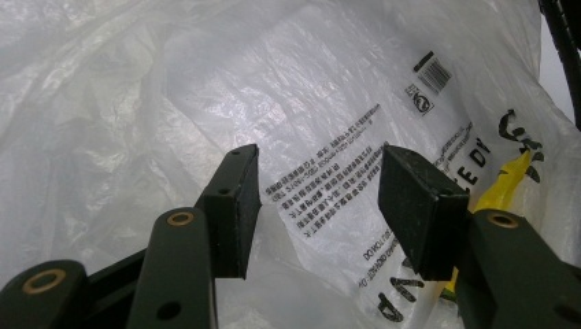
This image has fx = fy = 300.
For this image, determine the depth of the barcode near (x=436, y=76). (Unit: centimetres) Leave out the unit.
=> 22.3
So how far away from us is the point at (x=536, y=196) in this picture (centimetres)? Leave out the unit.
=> 14.0
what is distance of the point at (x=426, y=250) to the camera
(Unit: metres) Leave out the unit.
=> 0.077
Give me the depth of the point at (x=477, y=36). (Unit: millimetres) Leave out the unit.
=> 210
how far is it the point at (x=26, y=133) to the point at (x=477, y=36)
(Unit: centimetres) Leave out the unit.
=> 26.5
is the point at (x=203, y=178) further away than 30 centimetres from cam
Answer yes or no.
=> no
